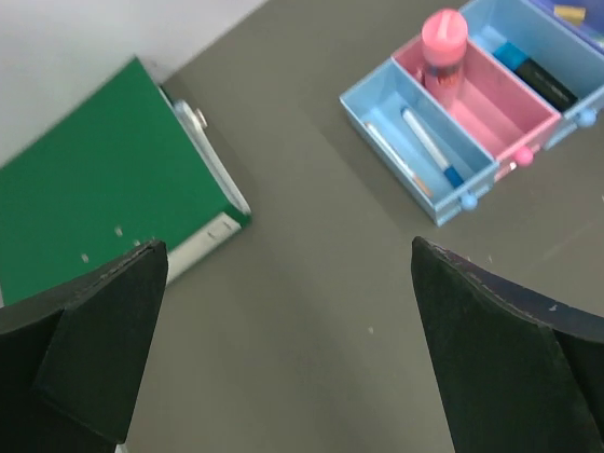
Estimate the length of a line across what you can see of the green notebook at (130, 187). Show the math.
Actual size ≈ 33.1 cm
Opposite edges: (1, 288), (203, 131)
Size in pixels = √((203 - 1)² + (288 - 131)²) = 256 px
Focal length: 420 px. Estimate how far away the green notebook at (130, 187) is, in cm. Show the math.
Depth = focal length · actual size / size in pixels = 420 · 33.1 / 256 = 54.3 cm
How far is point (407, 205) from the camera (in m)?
0.49
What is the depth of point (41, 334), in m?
0.08
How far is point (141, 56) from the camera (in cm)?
60.8
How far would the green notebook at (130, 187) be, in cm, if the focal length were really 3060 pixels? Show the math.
Depth = focal length · actual size / size in pixels = 3060 · 33.1 / 256 = 395.6 cm
